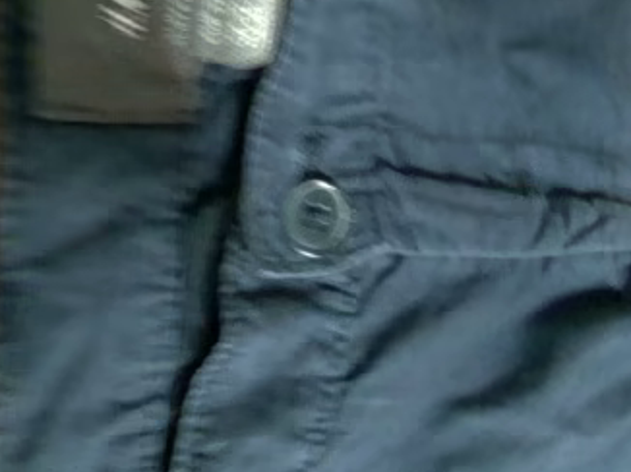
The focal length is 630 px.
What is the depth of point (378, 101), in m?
0.161
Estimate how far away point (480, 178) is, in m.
0.188
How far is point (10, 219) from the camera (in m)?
0.116
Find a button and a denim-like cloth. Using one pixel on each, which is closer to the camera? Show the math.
Button: pixel (316, 207), depth ≈ 15.5 cm
Denim-like cloth: pixel (562, 101), depth ≈ 20.4 cm
Depths: 15.5 < 20.4
Closer to the camera: button
